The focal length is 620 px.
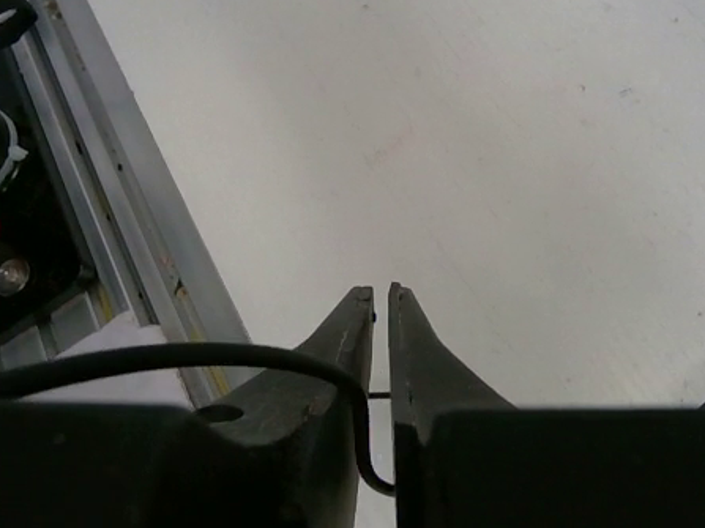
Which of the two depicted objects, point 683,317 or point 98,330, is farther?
point 98,330

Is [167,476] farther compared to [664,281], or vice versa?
[664,281]

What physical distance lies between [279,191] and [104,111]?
0.449 feet

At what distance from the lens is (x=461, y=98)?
29.0 cm

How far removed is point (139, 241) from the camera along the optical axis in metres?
0.330

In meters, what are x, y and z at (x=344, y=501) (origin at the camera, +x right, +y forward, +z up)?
(-0.001, 0.098, -0.037)

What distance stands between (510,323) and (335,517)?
0.590 feet

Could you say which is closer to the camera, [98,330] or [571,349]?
[571,349]

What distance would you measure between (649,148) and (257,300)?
0.187 metres

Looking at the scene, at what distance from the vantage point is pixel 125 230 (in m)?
0.335

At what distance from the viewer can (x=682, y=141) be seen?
25.2cm

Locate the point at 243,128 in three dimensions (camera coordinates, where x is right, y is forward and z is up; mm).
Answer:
(-56, 323, 70)

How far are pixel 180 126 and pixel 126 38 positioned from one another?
8.0cm

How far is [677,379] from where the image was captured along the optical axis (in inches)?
8.87

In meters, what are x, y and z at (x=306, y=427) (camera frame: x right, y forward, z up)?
(-0.005, 0.069, -0.018)

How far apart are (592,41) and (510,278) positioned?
123 mm

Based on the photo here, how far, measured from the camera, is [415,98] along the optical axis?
0.298 metres

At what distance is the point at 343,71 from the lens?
1.036 ft

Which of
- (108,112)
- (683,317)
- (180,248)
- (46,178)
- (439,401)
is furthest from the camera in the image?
(108,112)

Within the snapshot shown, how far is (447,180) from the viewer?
10.99 inches

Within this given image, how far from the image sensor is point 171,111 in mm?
341

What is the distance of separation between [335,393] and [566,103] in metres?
0.231

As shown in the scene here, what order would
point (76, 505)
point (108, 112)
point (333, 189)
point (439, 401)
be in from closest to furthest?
point (76, 505) → point (439, 401) → point (333, 189) → point (108, 112)
